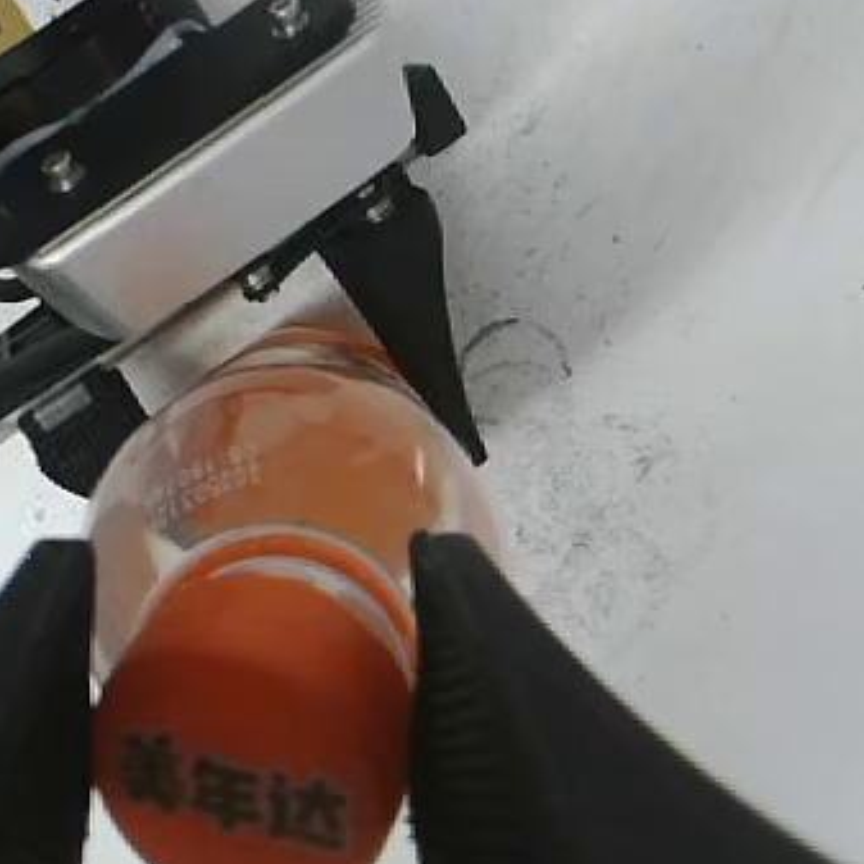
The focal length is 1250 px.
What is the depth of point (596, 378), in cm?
34.1
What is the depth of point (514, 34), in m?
0.335
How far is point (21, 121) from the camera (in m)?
0.244
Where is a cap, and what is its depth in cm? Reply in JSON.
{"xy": [255, 708], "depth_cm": 10.5}
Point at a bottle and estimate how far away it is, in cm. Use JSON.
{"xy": [260, 508], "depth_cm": 13.9}
